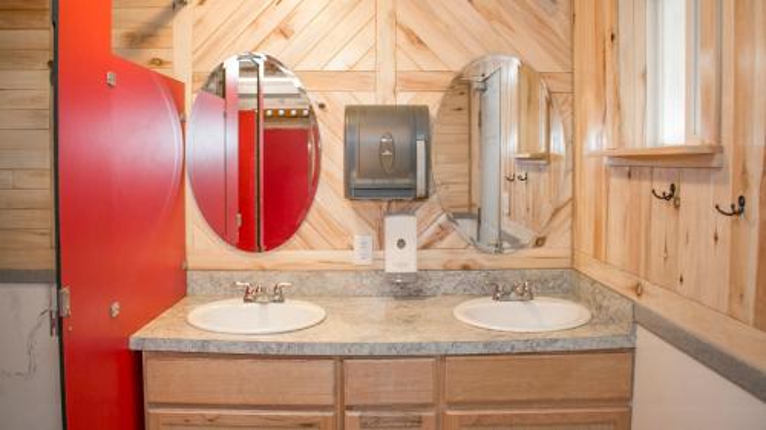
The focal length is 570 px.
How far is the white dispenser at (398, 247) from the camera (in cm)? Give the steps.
Edge pixels: (400, 214), (401, 273)
Real size ≈ 23.8 cm
Apparent size = √((401 − 400)² + (273 − 214)²) = 59 px
Distance = focal length × real size / apparent size = 570 × 23.8 / 59 = 229.9 cm
